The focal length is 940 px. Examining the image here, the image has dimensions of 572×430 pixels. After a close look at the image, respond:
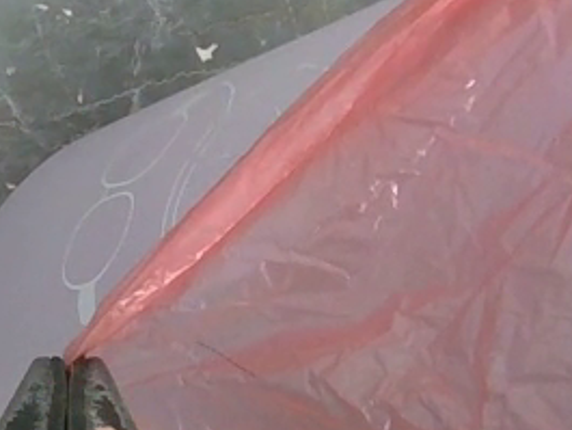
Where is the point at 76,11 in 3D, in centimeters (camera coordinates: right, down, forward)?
(-8.0, -7.8, 35.3)

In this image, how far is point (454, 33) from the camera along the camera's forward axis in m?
0.147

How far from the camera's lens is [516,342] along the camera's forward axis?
0.120m

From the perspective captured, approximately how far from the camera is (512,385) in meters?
0.119

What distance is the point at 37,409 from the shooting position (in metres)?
0.112

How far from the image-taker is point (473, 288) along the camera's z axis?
0.423 ft

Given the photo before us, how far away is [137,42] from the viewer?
370 millimetres

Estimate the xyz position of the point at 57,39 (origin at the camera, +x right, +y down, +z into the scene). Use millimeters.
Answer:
(-86, -66, 346)

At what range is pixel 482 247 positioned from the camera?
13.0 centimetres

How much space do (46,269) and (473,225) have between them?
157mm

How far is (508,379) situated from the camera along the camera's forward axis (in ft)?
0.393

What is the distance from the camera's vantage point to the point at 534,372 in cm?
11.7

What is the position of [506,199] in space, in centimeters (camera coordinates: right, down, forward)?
(2.7, -0.2, 13.0)
